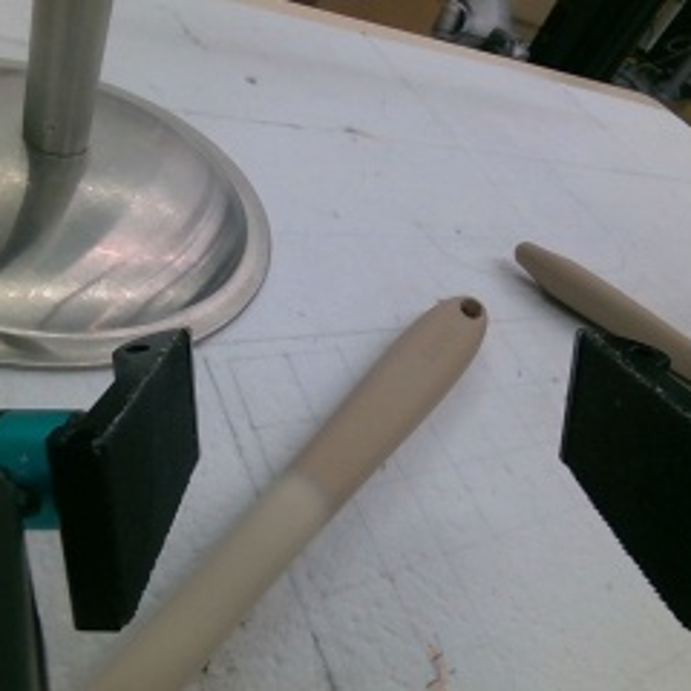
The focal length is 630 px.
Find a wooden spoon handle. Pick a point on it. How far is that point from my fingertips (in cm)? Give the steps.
Where the fingertips would meet: at (379, 380), depth ≈ 11.2 cm
Wooden spoon handle: at (332, 462), depth ≈ 15.3 cm
Ahead = object depth - fingertip depth = 15.3 - 11.2 = 4.1 cm
Right of the fingertips ≈ -0.8 cm
Down from the fingertips ≈ 2.3 cm
Distance = sqrt(ahead^2 + right^2 + down^2) = sqrt(4.1^2 + (-0.8)^2 + 2.3^2) = 4.8 cm
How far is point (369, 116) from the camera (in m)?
0.332
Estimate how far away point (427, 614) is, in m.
0.150
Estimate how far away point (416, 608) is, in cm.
14.9
